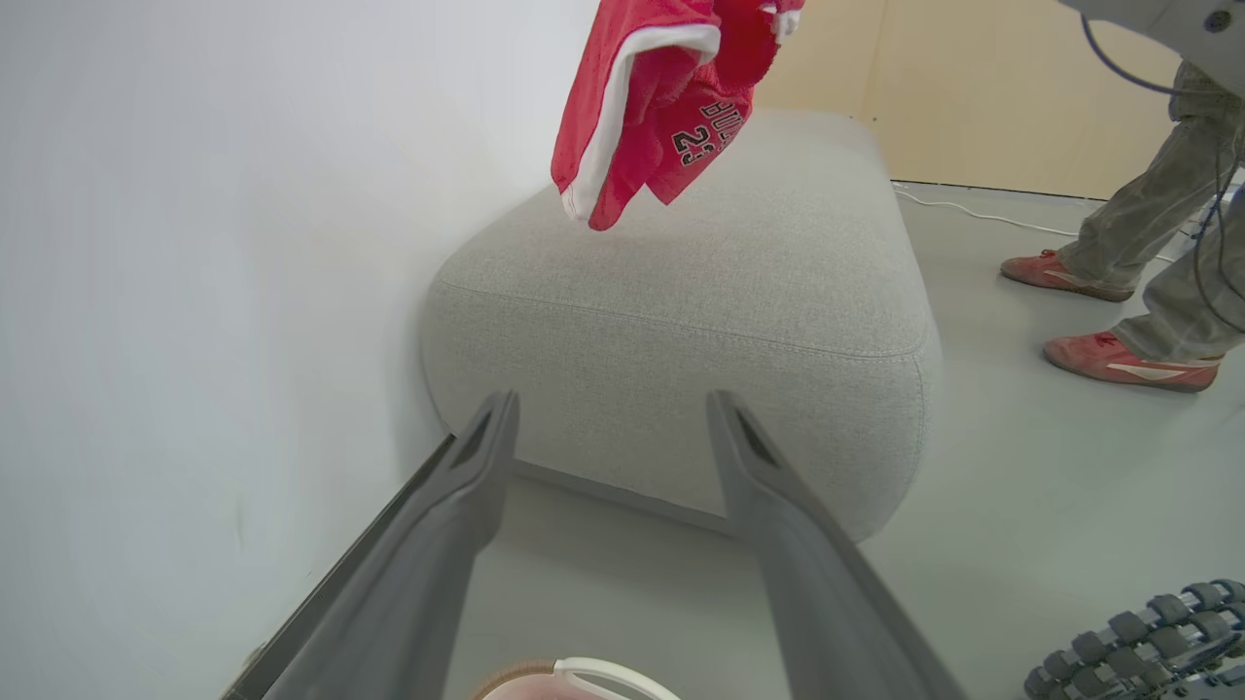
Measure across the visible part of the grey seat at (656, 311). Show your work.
Real size: about 52.3 cm
Edge pixels: (427, 293), (937, 334)
Apparent size = sqrt((937 - 427)^2 + (334 - 293)^2) = 512 px
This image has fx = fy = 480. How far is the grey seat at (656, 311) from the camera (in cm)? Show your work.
Depth = focal length * real size / apparent size = 480 * 52.3 / 512 = 49.0 cm
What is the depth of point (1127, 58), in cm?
144.2
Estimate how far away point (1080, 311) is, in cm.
106.6
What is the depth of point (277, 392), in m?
0.440
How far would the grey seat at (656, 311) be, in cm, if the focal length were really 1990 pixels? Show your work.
Depth = focal length * real size / apparent size = 1990 * 52.3 / 512 = 203.3 cm
